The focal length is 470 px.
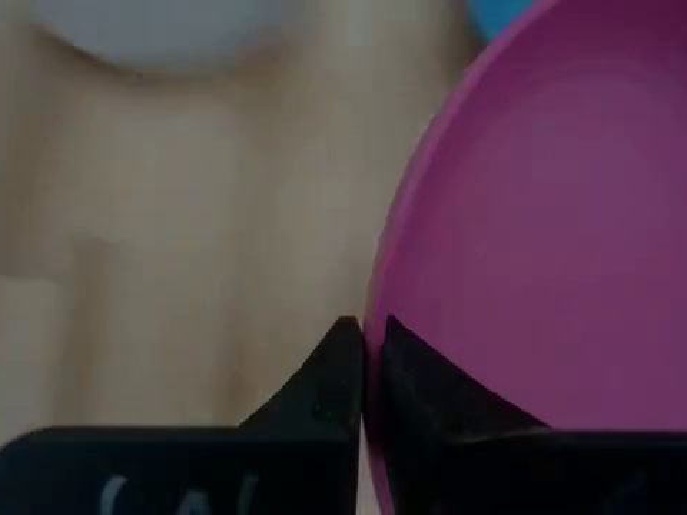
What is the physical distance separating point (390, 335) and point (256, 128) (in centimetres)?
19.8

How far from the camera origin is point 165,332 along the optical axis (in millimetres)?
229

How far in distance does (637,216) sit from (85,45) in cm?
28.1

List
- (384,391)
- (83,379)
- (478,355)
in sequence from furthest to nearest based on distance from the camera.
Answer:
(83,379) > (478,355) > (384,391)

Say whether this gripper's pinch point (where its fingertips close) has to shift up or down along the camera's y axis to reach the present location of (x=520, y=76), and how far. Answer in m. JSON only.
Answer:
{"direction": "up", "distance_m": 0.066}

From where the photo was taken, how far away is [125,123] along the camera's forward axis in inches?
9.79

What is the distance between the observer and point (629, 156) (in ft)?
0.450

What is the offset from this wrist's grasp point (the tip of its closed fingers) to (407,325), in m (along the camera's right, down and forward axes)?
(0.008, -0.004, 0.002)

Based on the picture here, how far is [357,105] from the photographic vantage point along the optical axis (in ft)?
0.900

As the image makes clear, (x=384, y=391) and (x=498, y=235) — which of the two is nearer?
(x=384, y=391)

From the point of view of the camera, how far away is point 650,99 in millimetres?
138

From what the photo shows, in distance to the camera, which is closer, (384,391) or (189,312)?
(384,391)

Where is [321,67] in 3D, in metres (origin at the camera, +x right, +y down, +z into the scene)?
(-0.013, -0.113, 0.276)

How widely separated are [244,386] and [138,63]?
18.9 centimetres

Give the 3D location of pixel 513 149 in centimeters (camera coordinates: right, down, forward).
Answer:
(4.4, -2.8, 12.2)

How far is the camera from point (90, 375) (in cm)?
21.9

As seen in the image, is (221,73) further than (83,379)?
Yes

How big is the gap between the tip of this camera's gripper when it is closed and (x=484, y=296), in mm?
34

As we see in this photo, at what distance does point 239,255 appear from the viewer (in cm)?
24.3

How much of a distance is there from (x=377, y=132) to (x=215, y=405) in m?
0.174

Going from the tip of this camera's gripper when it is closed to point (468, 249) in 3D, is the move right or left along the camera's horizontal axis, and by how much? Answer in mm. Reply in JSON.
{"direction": "right", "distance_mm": 25}

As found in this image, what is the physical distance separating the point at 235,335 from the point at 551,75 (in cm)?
17.9

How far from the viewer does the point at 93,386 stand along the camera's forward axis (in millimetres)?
218

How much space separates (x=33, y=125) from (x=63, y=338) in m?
0.115

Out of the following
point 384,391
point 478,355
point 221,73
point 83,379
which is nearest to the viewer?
point 384,391

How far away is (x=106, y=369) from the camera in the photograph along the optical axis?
22.0cm

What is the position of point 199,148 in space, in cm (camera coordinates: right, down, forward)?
(-7.9, -6.0, 25.3)
